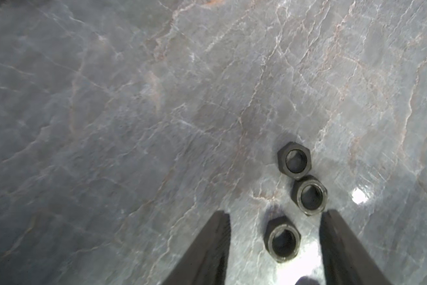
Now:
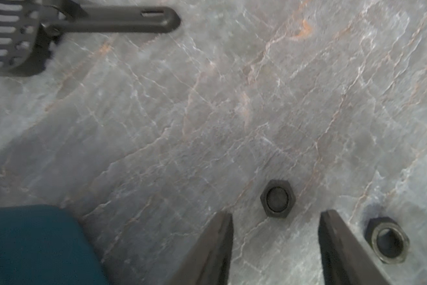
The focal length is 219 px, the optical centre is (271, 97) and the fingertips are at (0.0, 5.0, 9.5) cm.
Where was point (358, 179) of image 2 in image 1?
[282, 146]
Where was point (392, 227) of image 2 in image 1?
[313, 183]
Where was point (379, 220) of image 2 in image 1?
[302, 179]
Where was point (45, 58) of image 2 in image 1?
out of view
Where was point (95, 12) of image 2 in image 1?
out of view
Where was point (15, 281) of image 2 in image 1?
out of view
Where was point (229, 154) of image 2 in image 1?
[140, 146]
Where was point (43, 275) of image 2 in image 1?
out of view
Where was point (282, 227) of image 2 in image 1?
[211, 209]
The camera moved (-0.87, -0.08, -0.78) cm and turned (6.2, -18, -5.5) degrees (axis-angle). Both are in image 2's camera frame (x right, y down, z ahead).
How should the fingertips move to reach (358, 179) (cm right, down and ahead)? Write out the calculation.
Same point in image 1: (282, 146)
Lens distortion: small
Without the rotation = (282, 146) rotated by (-6.2, 18, 5.5) degrees = (349, 180)
Disparity in x = 349 - 358 = -9 px, too small to triangulate
Depth: about 14.9 cm
Right of the camera: about 5.9 cm
Down from the camera: about 5.2 cm
Offset = (right, down, depth) - fingertips = (5.9, 5.2, 14.9) - (0.0, 5.0, 9.5) = (5.9, 0.2, 5.4) cm
If I closed now, would that point be between the fingertips? no
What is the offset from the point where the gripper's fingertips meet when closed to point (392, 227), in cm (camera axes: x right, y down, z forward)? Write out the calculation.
Same point in image 1: (313, 183)
Lens distortion: small
Without the rotation = (313, 183) rotated by (-6.2, 18, 5.5) degrees = (385, 232)
Disparity in x = 385 - 392 = -7 px, too small to triangulate
Depth: about 12.9 cm
Right of the camera: about 7.1 cm
Down from the camera: about 7.2 cm
Offset = (right, down, depth) - fingertips = (7.1, 7.2, 12.9) - (0.0, 5.0, 9.5) = (7.1, 2.2, 3.4) cm
If I closed now, would that point be between the fingertips? no
